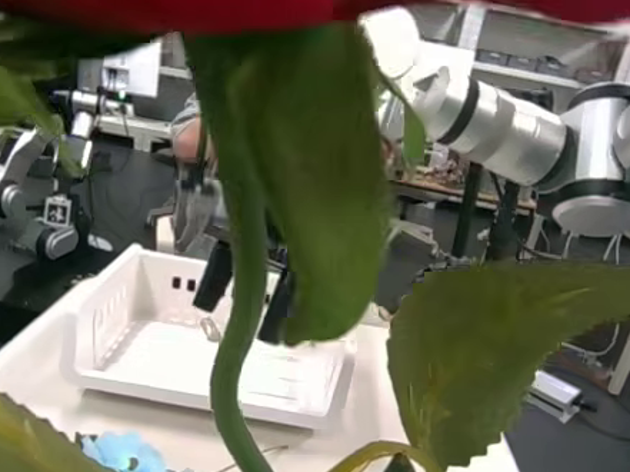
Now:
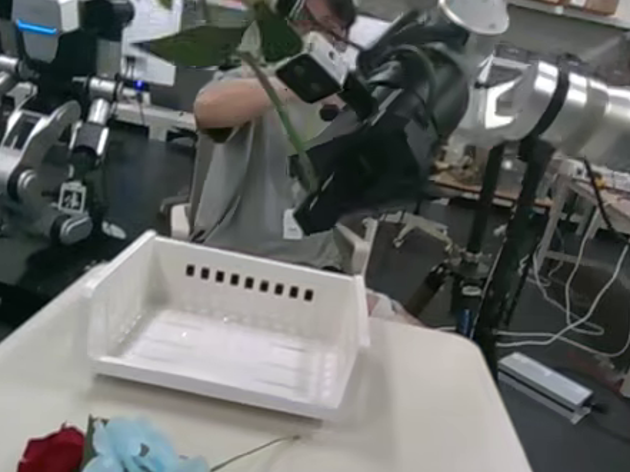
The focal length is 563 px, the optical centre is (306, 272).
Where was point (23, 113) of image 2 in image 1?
[5, 129]
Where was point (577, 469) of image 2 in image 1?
[568, 468]
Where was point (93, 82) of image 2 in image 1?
[75, 95]
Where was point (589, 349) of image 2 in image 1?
[576, 348]
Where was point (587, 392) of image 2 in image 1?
[576, 391]
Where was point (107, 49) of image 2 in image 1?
[89, 64]
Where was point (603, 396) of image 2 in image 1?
[592, 395]
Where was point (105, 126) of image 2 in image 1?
[88, 139]
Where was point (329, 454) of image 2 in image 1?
[318, 462]
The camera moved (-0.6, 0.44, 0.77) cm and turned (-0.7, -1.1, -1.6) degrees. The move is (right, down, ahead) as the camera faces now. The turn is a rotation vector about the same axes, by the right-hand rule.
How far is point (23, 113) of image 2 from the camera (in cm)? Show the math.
In image 1: (5, 129)
Lens distortion: small
Corrected for the turn = (5, 129) rotated by (0.7, 1.1, 1.6) degrees = (22, 115)
Disparity in y = 115 - 113 = 2 px, too small to triangulate
Depth ≈ 207.7 cm
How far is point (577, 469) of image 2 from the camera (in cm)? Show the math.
In image 1: (568, 468)
Lens distortion: small
Corrected for the turn = (568, 468) rotated by (0.7, 1.1, 1.6) degrees = (575, 469)
Disparity in x = 575 - 577 = -2 px, too small to triangulate
Depth ≈ 199.1 cm
